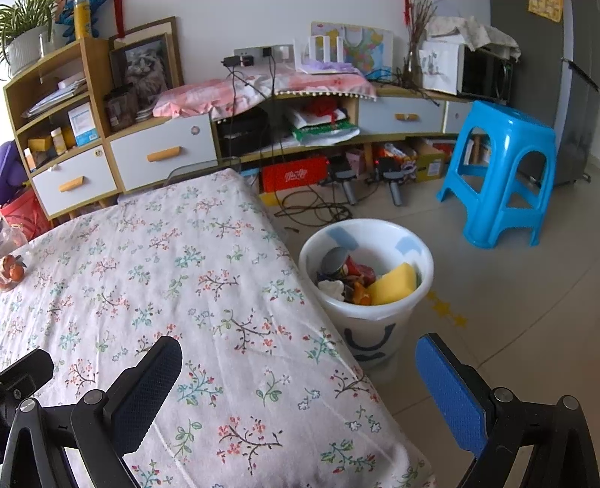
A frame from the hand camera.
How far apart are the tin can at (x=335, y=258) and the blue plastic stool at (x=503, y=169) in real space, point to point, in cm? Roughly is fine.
I'd say 83 cm.
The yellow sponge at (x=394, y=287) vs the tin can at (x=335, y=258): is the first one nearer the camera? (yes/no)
yes
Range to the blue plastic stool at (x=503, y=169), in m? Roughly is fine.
0.72 m, roughly.
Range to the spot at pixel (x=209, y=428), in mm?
I'd estimate 198 mm.
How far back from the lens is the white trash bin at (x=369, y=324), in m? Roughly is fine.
0.34 m.
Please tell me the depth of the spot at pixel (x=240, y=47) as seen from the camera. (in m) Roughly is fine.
I'd estimate 0.95 m.
